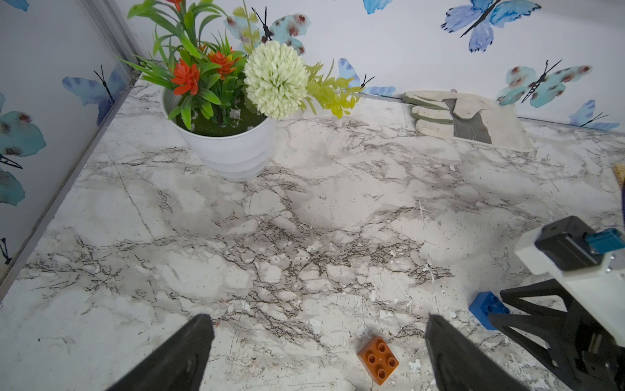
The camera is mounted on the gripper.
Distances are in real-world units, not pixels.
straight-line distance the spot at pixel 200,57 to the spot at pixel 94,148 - 0.283 m
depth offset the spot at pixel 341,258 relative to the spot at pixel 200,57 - 0.112 m
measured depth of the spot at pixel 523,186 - 0.393 m
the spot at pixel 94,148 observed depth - 0.338 m
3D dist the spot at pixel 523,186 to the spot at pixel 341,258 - 0.363 m
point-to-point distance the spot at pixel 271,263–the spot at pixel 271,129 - 0.161 m
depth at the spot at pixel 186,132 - 0.223 m
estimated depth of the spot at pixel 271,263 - 0.292 m
